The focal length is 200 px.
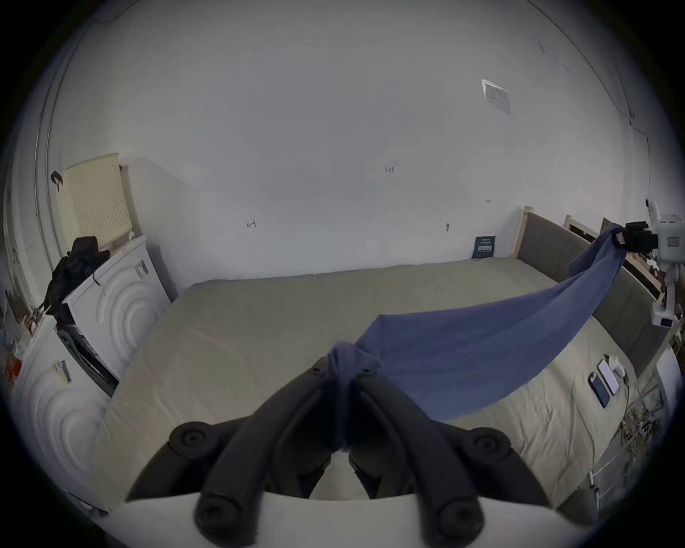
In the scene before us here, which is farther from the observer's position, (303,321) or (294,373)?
(303,321)

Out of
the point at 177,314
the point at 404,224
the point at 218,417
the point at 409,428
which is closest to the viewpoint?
the point at 409,428

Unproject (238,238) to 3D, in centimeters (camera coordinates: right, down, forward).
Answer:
(-50.6, -17.4, 89.1)

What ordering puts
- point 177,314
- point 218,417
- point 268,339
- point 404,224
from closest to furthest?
1. point 218,417
2. point 268,339
3. point 177,314
4. point 404,224

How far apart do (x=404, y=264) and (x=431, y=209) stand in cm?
31.9

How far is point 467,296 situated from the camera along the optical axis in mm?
736

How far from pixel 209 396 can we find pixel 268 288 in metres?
0.54

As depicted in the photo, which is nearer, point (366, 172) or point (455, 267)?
point (366, 172)

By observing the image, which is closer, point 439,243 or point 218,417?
point 218,417

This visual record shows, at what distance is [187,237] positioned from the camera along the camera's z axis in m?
0.84

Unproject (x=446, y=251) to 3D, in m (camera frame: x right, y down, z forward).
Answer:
(0.582, -0.132, 1.046)

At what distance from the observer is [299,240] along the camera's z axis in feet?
3.05

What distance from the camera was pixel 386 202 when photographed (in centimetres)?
88.3

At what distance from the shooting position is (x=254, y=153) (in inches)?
27.92

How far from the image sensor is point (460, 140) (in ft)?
2.45

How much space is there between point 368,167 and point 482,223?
29.56 inches

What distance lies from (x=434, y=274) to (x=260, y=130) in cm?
101.8

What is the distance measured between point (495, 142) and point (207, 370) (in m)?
1.62

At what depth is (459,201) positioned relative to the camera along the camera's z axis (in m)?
0.91

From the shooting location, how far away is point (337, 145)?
0.74 meters

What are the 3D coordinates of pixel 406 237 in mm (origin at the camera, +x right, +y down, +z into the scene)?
(323, -189, 980)

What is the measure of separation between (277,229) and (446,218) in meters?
0.85

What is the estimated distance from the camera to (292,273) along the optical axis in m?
1.01
